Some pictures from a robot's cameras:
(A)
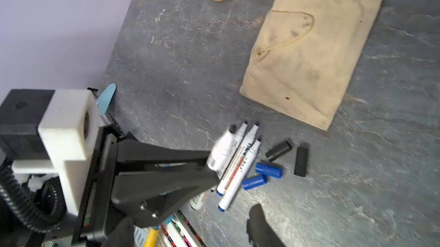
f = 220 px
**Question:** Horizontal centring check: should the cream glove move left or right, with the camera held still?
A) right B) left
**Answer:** B

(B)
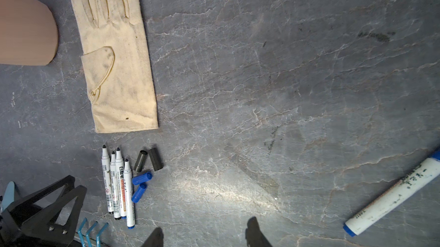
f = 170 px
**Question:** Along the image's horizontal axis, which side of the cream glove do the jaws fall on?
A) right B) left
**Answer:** A

